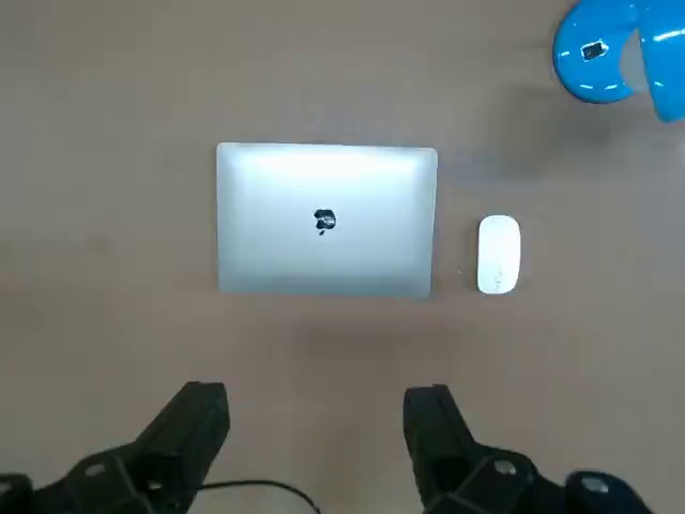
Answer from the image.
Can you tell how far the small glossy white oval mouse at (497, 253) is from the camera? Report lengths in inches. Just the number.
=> 22.8
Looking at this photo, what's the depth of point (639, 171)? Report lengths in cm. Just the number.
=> 57.2
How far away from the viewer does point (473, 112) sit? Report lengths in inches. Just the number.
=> 22.2
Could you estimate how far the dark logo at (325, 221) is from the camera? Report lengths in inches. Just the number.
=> 22.8
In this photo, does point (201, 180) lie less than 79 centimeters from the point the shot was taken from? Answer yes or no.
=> Yes
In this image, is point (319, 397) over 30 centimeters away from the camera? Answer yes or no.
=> Yes
